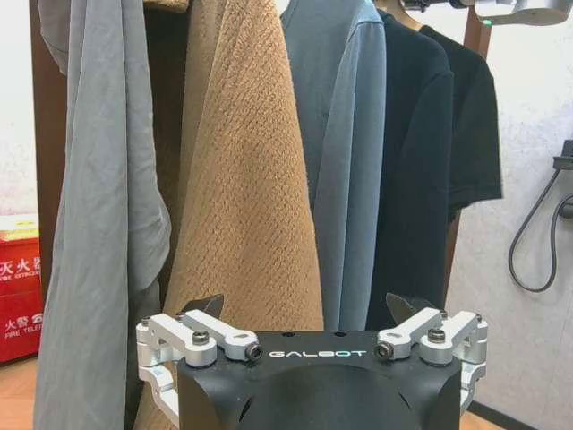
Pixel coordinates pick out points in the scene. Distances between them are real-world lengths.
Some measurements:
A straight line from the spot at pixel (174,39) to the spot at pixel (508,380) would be 160 centimeters long.
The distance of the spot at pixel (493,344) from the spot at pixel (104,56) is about 157 centimeters.
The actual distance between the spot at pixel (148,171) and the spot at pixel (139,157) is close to 1 centimeter.
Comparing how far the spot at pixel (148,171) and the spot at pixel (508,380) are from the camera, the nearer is the spot at pixel (148,171).
